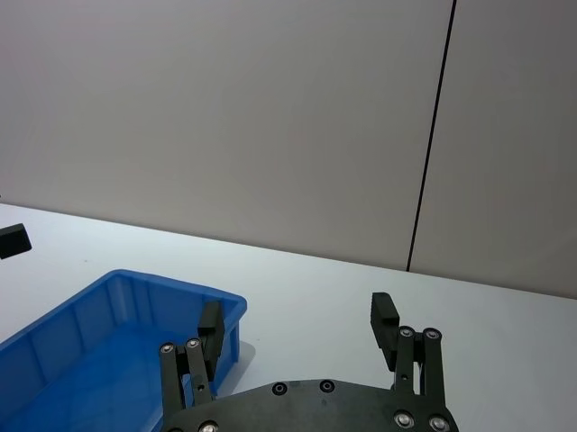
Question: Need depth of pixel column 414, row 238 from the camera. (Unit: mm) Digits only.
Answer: 554

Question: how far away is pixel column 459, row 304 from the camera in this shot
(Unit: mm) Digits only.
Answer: 489

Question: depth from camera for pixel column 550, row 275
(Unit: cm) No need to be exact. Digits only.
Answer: 51

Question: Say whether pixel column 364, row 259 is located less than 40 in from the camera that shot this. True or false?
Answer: True

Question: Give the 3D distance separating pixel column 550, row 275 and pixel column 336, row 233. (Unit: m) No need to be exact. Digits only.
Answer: 0.31

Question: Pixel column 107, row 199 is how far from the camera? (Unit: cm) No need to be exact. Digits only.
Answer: 70

